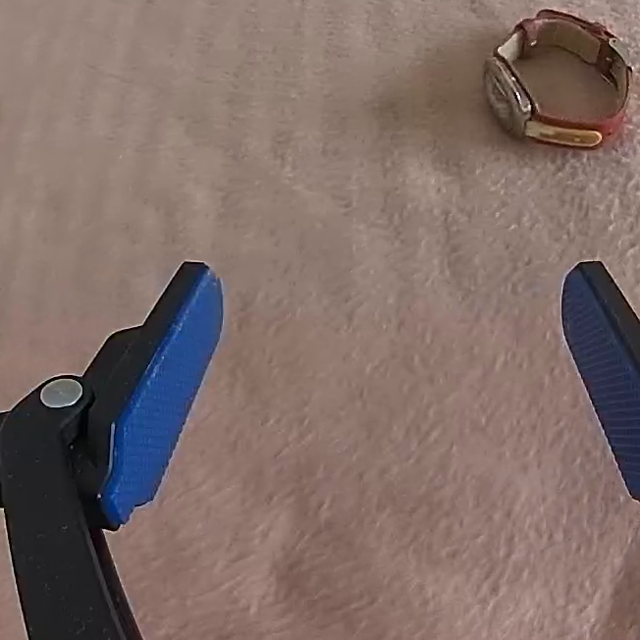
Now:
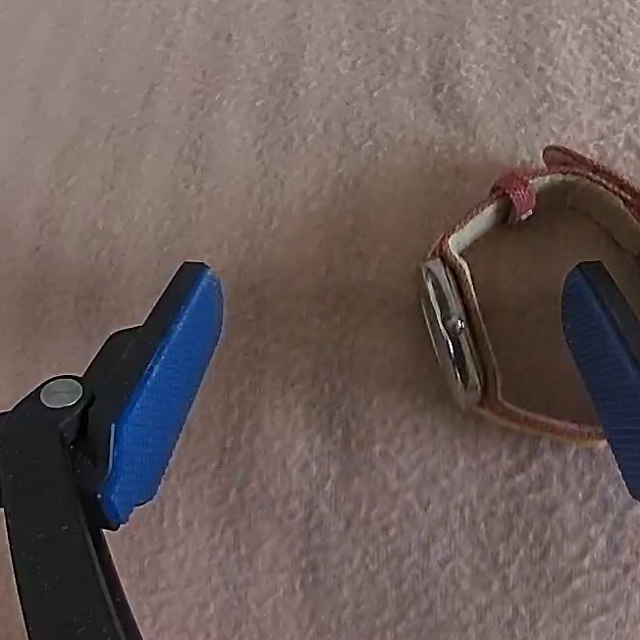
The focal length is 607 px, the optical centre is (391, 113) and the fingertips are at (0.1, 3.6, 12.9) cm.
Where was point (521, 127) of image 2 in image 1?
[522, 11]
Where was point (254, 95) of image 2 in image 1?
[368, 19]
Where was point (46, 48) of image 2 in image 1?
[208, 16]
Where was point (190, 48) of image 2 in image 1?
[319, 2]
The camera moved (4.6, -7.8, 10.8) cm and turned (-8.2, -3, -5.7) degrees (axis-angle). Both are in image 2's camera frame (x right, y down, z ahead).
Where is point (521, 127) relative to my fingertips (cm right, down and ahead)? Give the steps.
In image 1: (522, 11)
Lens distortion: small
Corrected for the turn = (522, 11) rotated by (8.2, 3, 5.7) degrees = (575, -67)
Shift in y = -67 - 127 = -194 px
Pixels from centre = -67 - 113 = -180 px
Depth = (focal length * move down - pixels from centre * move ahead) / shift = (607 * (-7.8) - (-180) * 10.8) / (-194) = (-4734.6 - (-1944)) / (-194) = -2790.6 / (-194) = 14.4 cm
Right of the camera = (x - centre x) * depth / focal length = (521 - 391) * 14.4 / 607 = 3.1 cm
Down from the camera = (y - centre y) * depth / focal length = (127 - 113) * 14.4 / 607 = 0.3 cm
Offset = (right, down, depth) - fingertips = (3.1, 0.3, 14.4) - (0.1, 3.6, 12.9) = (3.0, -3.3, 1.5) cm
Between the fingers? no
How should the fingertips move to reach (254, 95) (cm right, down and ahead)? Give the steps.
In image 1: (368, 19)
Lens distortion: small
Corrected for the turn = (368, 19) rotated by (8.2, 3, 5.7) degrees = (414, -73)
Shift in y = -73 - 95 = -168 px
Pixels from centre = -73 - 113 = -186 px
Depth = (focal length * move down - pixels from centre * move ahead) / shift = (607 * (-7.8) - (-186) * 10.8) / (-168) = (-4734.6 - (-2008.8)) / (-168) = -2725.8 / (-168) = 16.2 cm
Right of the camera = (x - centre x) * depth / focal length = (254 - 391) * 16.2 / 607 = -3.7 cm
Down from the camera = (y - centre y) * depth / focal length = (95 - 113) * 16.2 / 607 = -0.5 cm
Offset = (right, down, depth) - fingertips = (-3.7, -0.5, 16.2) - (0.1, 3.6, 12.9) = (-3.8, -4.1, 3.3) cm
Between the fingers? no
